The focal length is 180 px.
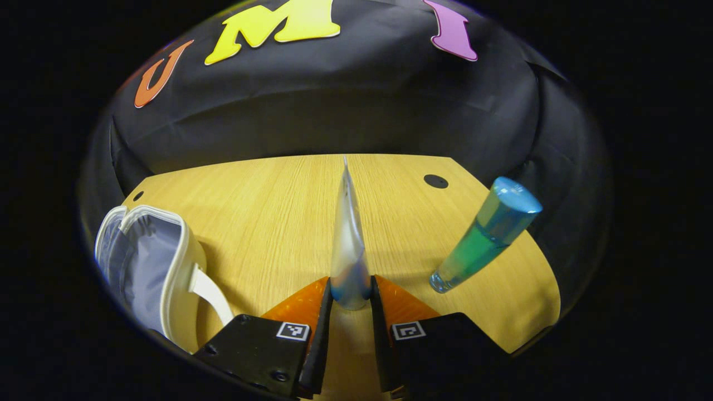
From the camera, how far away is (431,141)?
0.405 metres

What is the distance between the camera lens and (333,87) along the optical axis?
290mm

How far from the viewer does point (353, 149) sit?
40.6 cm

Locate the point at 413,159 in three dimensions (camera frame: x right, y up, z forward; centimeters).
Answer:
(13.9, 11.8, 40.2)

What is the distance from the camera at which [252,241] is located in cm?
18.7

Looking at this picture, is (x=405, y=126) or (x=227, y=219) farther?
(x=405, y=126)

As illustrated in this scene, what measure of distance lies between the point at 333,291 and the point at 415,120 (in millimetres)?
417

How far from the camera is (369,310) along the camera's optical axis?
0.425 feet

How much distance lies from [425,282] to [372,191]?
0.179m

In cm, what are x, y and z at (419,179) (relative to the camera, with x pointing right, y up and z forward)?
(12.4, 5.1, 32.7)

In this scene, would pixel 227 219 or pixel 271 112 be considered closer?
pixel 227 219

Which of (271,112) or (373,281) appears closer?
(373,281)

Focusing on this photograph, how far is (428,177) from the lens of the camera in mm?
336

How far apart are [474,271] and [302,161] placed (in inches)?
14.74

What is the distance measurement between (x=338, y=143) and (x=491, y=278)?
0.409 meters

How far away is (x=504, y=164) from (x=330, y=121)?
0.592 meters

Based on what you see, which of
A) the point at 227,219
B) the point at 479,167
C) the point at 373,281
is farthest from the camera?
the point at 479,167

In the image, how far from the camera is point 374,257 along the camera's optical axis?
0.601 feet

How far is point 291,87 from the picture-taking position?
274mm

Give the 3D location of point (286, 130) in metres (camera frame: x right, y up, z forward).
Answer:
(-0.156, 0.182, 0.342)

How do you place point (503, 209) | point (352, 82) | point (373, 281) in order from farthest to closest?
point (352, 82), point (373, 281), point (503, 209)

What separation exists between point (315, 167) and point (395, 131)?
210 mm

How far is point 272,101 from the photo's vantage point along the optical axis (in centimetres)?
28.6
